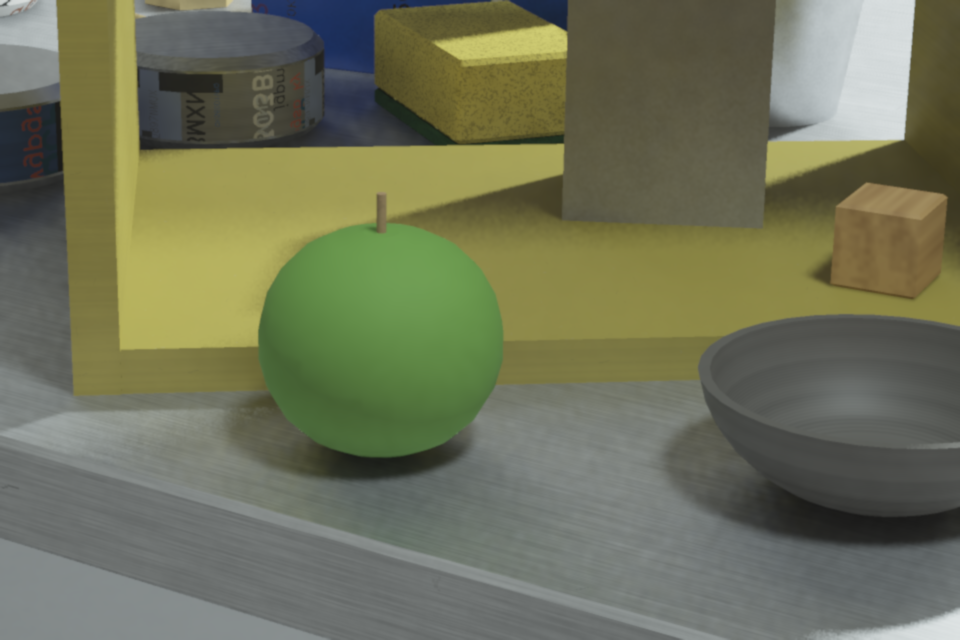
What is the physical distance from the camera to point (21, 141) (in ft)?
2.676

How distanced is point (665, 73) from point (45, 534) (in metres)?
0.247

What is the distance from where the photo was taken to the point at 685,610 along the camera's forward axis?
1.753ft

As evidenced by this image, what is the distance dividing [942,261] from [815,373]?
11.6 cm

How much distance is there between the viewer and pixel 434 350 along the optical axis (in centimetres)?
58.3

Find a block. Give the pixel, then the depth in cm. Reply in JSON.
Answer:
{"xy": [888, 240], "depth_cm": 69.2}

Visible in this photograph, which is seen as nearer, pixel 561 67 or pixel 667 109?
pixel 667 109

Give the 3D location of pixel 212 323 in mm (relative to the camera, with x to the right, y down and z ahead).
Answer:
(-74, 1, 667)

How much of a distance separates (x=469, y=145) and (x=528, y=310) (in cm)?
17.2

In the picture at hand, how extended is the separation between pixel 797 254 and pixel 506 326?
0.113 meters

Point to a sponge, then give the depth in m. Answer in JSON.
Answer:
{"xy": [472, 73], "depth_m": 0.858}

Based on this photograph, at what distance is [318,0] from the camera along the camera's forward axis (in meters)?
0.986

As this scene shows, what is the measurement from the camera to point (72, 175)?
0.628 meters

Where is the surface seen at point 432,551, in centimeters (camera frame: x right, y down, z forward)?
(-1.1, 5.4, 56.1)

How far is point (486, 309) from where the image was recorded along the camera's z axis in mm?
597

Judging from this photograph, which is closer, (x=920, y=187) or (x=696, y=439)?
(x=696, y=439)

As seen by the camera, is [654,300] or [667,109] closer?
[654,300]

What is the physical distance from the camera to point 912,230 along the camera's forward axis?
688 millimetres

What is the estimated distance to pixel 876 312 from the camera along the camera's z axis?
684 mm
